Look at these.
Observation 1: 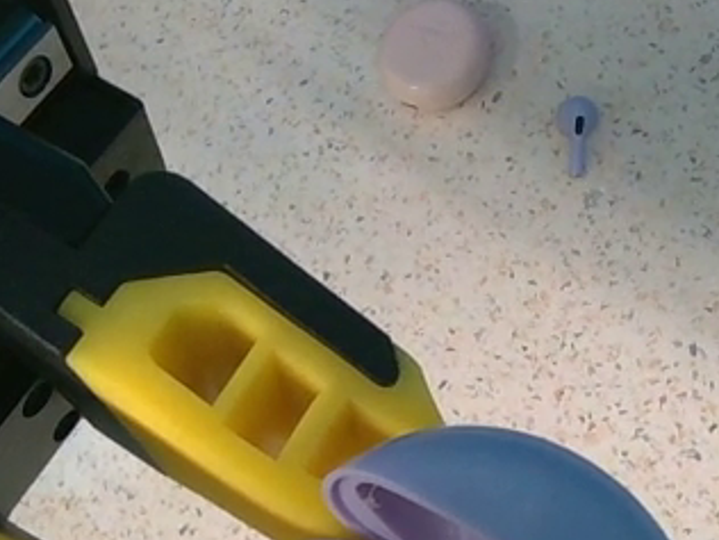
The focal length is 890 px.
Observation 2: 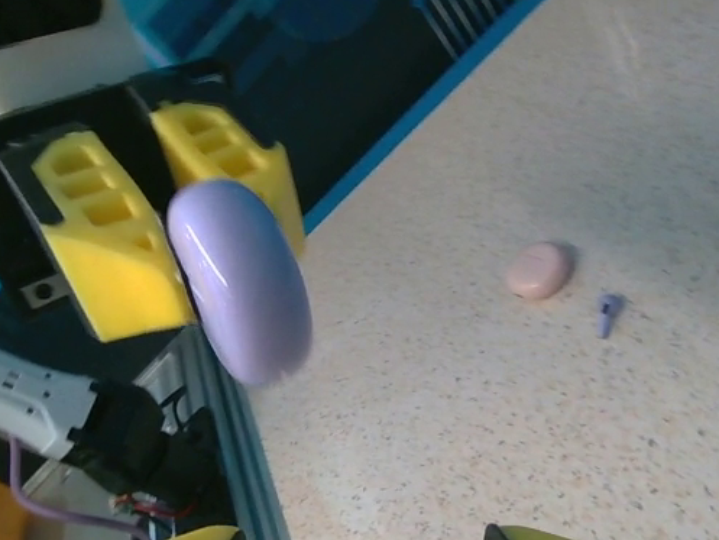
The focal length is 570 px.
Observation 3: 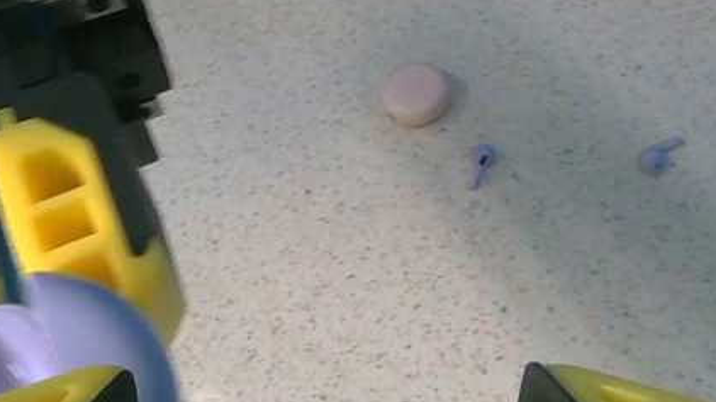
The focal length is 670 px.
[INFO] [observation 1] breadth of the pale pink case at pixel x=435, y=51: 5 cm
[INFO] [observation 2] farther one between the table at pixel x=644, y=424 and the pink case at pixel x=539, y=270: the pink case
